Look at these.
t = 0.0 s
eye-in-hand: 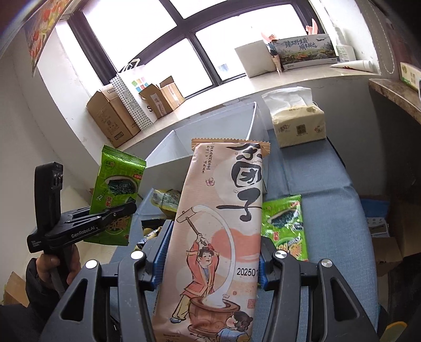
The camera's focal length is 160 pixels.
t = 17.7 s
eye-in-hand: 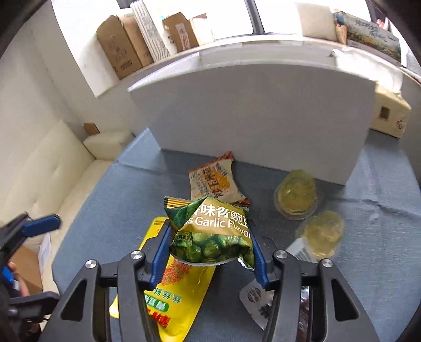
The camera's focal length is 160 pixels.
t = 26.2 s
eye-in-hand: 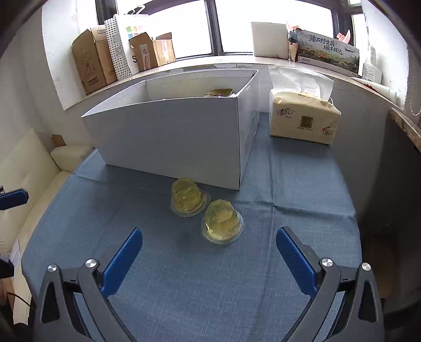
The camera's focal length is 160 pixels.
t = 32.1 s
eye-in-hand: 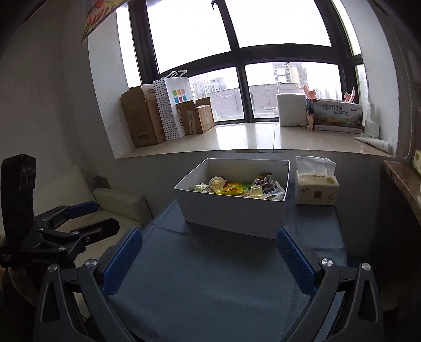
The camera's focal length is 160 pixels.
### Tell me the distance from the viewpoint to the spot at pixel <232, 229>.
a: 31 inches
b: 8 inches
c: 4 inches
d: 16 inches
d

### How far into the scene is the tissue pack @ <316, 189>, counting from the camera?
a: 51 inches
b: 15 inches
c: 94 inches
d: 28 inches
b

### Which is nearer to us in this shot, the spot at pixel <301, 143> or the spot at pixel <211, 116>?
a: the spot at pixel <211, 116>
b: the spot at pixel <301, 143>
b

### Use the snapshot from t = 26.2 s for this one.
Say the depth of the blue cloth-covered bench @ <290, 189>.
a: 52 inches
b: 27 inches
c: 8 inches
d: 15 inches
c

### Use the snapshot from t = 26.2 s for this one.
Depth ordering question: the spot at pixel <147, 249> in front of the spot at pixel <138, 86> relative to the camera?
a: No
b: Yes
b

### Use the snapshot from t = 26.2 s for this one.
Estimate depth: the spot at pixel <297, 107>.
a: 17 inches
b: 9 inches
b

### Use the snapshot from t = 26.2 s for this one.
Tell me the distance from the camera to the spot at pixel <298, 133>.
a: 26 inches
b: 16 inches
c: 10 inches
c

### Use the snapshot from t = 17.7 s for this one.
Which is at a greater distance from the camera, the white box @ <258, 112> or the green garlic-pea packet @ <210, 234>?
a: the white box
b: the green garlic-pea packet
a

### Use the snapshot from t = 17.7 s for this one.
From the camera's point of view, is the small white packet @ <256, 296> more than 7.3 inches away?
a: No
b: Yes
a

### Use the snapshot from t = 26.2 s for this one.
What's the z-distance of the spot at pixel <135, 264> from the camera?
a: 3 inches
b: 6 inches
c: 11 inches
b

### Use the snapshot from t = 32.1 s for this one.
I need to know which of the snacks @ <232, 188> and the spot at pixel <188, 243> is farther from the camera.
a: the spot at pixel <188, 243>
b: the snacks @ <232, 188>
b

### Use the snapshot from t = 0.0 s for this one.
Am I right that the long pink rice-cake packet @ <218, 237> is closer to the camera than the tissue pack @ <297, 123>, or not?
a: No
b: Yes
b

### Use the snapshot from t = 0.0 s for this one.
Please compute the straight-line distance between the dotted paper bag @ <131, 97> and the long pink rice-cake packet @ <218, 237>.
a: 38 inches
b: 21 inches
a

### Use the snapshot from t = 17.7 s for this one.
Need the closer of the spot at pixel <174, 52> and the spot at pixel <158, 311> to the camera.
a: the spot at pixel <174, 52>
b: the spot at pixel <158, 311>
b

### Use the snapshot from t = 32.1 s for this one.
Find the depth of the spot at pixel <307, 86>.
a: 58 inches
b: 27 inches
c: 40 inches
b

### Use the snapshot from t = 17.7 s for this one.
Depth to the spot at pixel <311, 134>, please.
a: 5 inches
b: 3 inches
a

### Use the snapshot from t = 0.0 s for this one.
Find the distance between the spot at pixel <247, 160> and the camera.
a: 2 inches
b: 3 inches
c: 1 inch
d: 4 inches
d

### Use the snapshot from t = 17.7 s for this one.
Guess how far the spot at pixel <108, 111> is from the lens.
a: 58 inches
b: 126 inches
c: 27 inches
c

